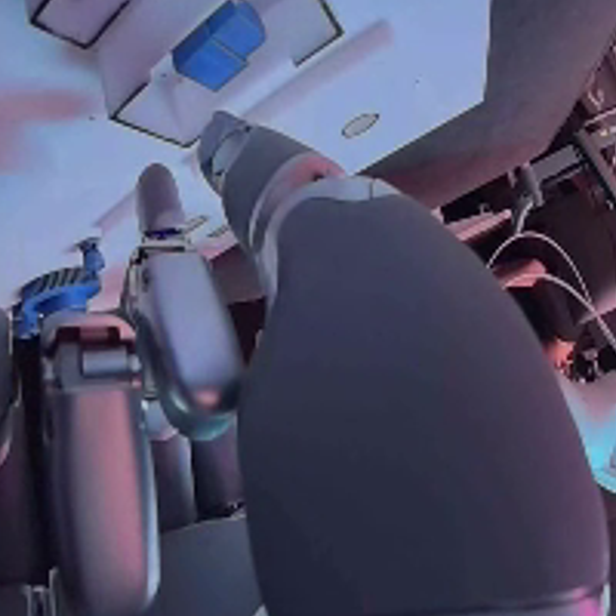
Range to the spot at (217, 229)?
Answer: By my estimate, the spot at (217, 229) is 28.4 centimeters from the camera.
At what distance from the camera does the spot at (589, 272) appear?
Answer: The distance from the camera to the spot at (589, 272) is 122.1 centimeters.
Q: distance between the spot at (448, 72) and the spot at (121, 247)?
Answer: The real-world distance between the spot at (448, 72) and the spot at (121, 247) is approximately 22.3 centimeters.
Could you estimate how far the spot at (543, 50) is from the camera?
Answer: From the lens, the spot at (543, 50) is about 24.0 centimeters away.
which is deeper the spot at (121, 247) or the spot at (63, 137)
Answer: Comparing the spot at (63, 137) and the spot at (121, 247), the more distant object is the spot at (121, 247).
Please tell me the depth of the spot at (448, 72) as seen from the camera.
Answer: The image puts the spot at (448, 72) at a depth of 21.9 centimeters.
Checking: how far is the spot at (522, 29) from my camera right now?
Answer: From the lens, the spot at (522, 29) is about 20.4 centimeters away.
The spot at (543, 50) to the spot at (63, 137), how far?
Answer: As the crow flies, the spot at (543, 50) to the spot at (63, 137) is 29.2 centimeters.
